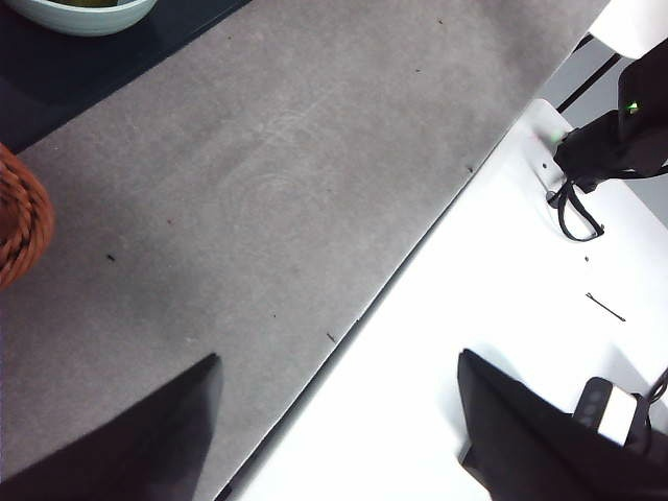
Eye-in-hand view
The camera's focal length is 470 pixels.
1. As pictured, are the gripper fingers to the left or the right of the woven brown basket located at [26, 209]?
right
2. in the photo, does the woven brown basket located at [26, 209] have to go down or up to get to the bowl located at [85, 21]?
up
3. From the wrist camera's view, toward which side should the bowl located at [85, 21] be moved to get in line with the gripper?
right
